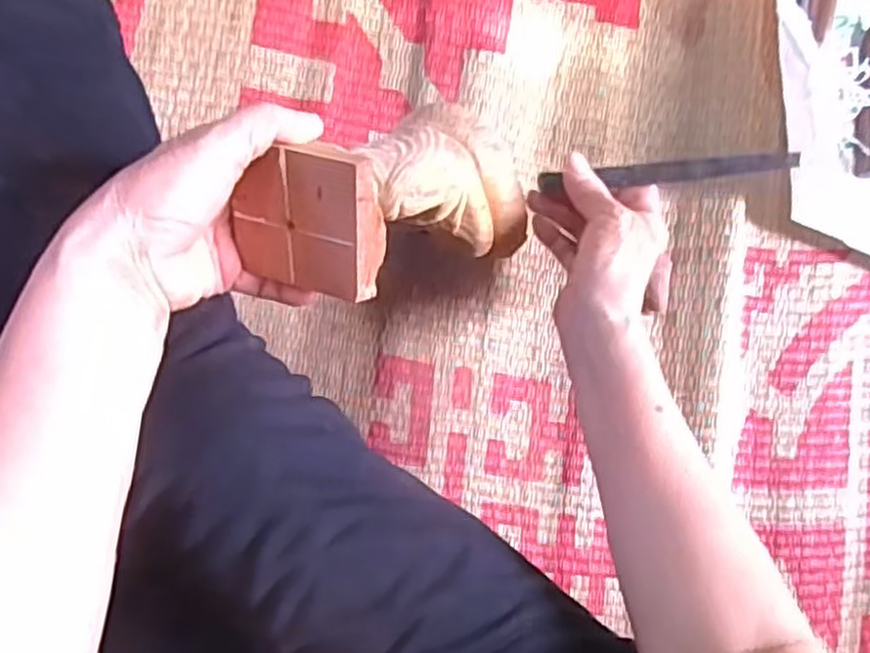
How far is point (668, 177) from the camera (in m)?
0.459
